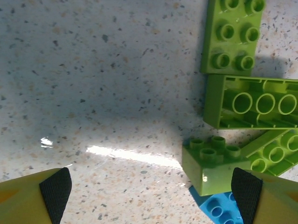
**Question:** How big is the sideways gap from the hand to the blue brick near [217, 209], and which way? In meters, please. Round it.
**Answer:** right 0.05

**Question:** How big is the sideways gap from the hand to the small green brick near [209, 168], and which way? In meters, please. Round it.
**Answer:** right 0.03

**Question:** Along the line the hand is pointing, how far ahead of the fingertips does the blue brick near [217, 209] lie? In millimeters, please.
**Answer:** 14

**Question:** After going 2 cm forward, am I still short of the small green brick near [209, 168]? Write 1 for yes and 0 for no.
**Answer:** 0

